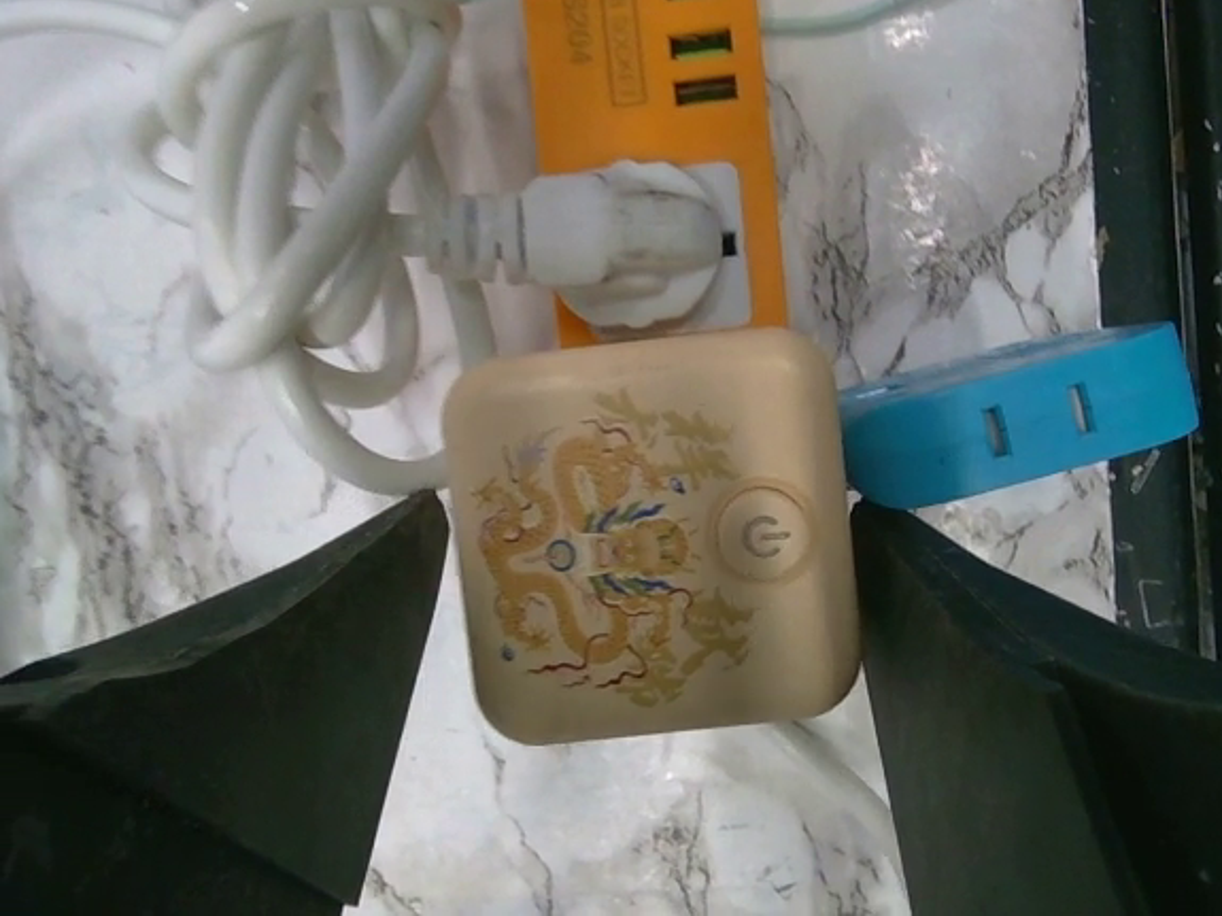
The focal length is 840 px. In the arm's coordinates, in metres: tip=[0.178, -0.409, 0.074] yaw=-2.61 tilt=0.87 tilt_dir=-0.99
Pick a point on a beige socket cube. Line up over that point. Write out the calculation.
Beige socket cube: pixel (649, 489)
Spot straight below the gripper: (650, 520)
Gap right in the image ≈ 0.003 m
Gap up in the image ≈ 0.009 m
Image right, in the arm's axes = (cos(yaw), sin(yaw)) = (cos(-2.61), sin(-2.61)) = (-0.862, -0.507)
Image up, in the arm's axes = (-sin(yaw), cos(yaw)) = (0.507, -0.862)
Move = gap right × image right + gap up × image up = 0.003 × (-0.862, -0.507) + 0.009 × (0.507, -0.862) = (0.002, -0.009) m
New position = tip + move = (0.178, -0.409) + (0.002, -0.009) = (0.180, -0.418) m
Length of the move = √(0.002² + (-0.009)²) = 0.009 m
Lined up already (within 0.02 m)? 0.009 < 0.02, so yes
